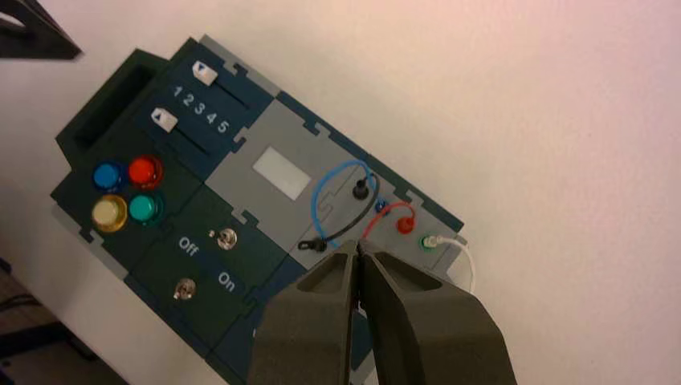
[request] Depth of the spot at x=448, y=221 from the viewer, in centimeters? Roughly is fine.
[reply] about 28 centimeters
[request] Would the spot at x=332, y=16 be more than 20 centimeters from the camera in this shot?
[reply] yes
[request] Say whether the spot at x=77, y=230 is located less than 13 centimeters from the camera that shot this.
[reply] no
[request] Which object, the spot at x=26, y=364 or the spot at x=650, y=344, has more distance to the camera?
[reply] the spot at x=26, y=364
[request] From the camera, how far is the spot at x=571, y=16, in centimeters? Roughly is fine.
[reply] about 40 centimeters
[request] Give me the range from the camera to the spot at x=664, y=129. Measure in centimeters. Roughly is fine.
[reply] about 37 centimeters
